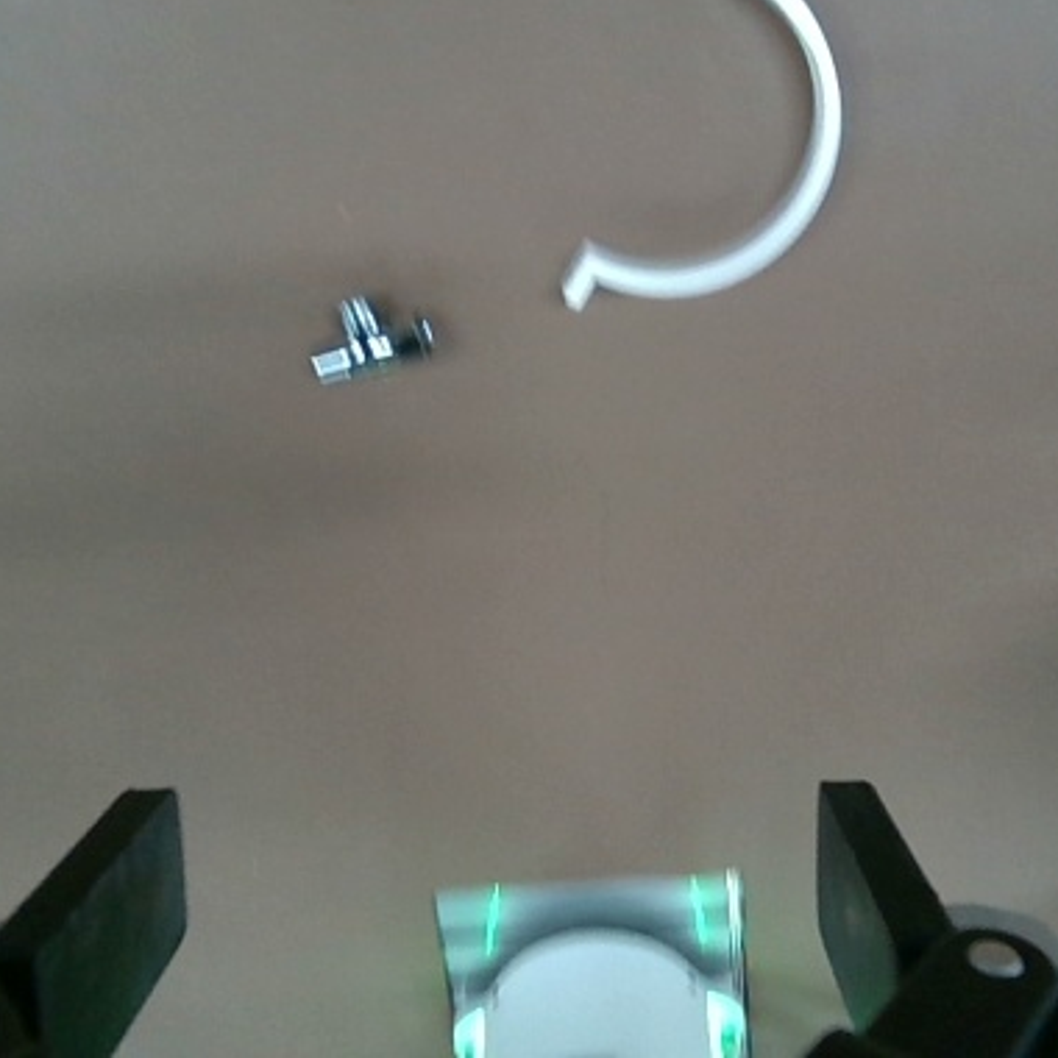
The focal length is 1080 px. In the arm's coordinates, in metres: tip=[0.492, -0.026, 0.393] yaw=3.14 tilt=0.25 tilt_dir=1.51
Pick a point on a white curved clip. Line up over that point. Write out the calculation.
White curved clip: pixel (599, 265)
Going straight down, the gripper lands at: (562, 262)
Error right in the picture ≈ 0.019 m
Error up in the picture ≈ 0.001 m
Picture right, in the arm's axes = (cos(yaw), sin(yaw)) = (cos(3.14), sin(3.14)) = (-1.000, 0.002)
Picture up, in the arm's axes = (-sin(yaw), cos(yaw)) = (-0.002, -1.000)
Move = error right × picture right + error up × picture up = 0.019 × (-1.000, 0.002) + 0.001 × (-0.002, -1.000) = (-0.019, -0.001) m
Target = tip + move = (0.492, -0.026) + (-0.019, -0.001) = (0.473, -0.027) m
Distance to move = √((-0.019)² + (-0.001)²) = 0.019 m
Already lined up (within 0.02 m)? 0.019 < 0.02, so yes
